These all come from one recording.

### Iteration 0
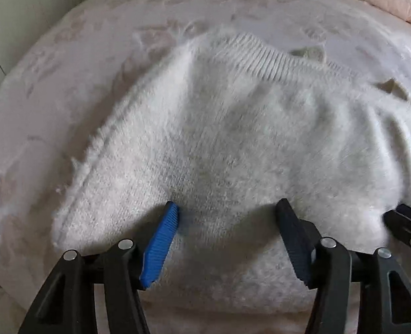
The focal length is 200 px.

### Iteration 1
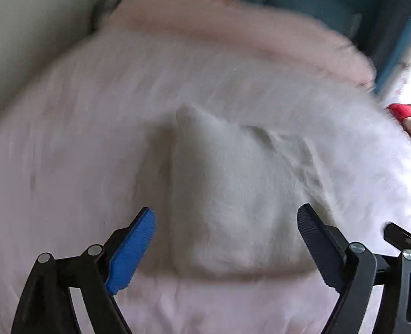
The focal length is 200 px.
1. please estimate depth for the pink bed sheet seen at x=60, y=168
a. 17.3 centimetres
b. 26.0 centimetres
b
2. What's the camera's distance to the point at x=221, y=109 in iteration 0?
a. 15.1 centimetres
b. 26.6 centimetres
a
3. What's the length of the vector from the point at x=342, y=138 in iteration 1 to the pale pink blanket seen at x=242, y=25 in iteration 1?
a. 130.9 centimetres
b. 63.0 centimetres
b
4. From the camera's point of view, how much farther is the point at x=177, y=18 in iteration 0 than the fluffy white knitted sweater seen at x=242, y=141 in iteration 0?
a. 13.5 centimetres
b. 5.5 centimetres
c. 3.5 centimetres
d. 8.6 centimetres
a
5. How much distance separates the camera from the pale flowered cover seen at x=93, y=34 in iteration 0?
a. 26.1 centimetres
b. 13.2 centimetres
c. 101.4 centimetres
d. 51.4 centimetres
a
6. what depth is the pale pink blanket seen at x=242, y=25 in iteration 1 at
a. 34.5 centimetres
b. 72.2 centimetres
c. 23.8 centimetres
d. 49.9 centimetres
b
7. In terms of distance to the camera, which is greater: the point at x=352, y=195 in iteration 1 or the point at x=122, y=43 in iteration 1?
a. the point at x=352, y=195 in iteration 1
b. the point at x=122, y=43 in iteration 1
b
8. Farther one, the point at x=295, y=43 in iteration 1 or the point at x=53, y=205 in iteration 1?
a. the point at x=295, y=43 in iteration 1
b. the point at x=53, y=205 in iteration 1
a
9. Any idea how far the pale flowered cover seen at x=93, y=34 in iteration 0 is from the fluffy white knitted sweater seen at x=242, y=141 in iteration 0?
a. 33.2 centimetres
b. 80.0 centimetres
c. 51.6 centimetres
a
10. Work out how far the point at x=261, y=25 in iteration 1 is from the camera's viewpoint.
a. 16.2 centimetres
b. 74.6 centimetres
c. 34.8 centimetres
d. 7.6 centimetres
b
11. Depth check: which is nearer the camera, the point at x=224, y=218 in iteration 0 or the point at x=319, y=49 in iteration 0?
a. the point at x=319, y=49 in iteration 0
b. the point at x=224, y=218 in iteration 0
b
